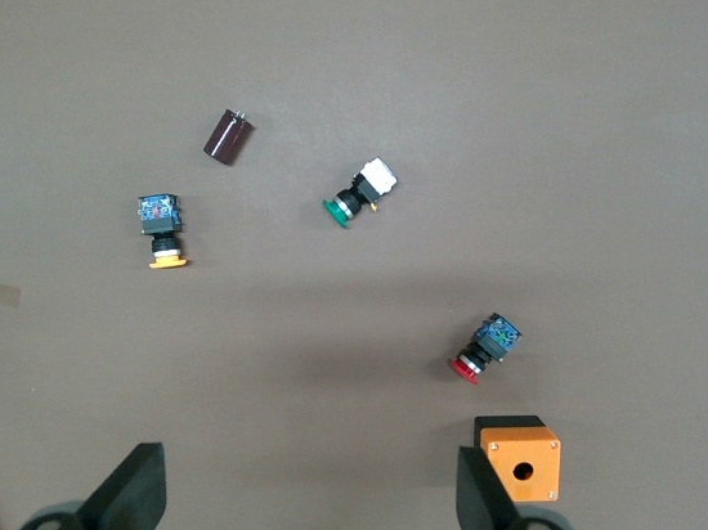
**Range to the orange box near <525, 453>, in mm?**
approx. 529 mm

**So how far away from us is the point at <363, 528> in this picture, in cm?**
approx. 60.4 cm

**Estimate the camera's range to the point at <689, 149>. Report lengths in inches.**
approx. 21.5 in

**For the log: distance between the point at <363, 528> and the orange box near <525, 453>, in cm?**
approx. 22.4 cm

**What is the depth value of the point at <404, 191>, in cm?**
approx. 55.1 cm

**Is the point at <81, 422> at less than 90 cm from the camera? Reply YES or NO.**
YES

